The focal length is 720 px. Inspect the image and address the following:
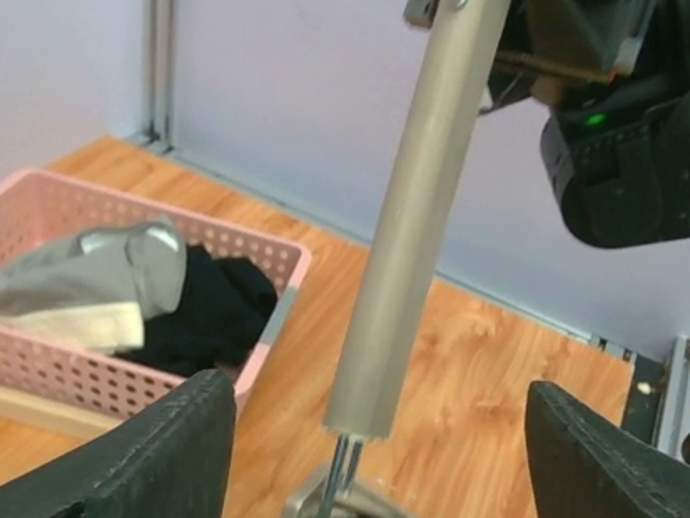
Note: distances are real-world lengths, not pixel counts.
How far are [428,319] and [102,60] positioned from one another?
49.9cm

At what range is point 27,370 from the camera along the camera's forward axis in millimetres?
563

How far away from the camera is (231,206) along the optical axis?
2.856ft

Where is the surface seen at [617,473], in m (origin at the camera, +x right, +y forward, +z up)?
(0.035, 0.090, -0.028)

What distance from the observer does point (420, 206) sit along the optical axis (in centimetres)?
14.6

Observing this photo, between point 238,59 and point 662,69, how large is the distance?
0.686 m

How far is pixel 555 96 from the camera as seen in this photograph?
12.68 inches

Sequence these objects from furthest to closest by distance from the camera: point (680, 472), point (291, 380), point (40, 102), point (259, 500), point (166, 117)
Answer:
point (166, 117) > point (40, 102) > point (291, 380) > point (259, 500) > point (680, 472)

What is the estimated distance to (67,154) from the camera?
2.935ft

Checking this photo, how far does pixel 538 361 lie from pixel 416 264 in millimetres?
634

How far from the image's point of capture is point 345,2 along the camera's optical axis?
824 mm

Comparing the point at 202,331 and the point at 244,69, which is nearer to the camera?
the point at 202,331

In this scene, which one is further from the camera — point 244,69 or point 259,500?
point 244,69

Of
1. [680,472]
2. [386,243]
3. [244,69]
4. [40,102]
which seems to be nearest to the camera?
[680,472]

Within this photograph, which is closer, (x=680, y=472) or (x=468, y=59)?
(x=680, y=472)

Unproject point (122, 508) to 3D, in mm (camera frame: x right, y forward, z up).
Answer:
(-27, 88, -31)

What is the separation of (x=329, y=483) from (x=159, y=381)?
414mm

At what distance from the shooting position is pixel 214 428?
132 millimetres

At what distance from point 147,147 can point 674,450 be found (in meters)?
0.742

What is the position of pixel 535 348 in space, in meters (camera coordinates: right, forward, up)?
(0.204, 0.759, -0.096)

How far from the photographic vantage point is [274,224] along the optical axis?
2.811 feet

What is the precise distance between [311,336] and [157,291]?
17.0cm

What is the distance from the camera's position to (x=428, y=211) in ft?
0.481
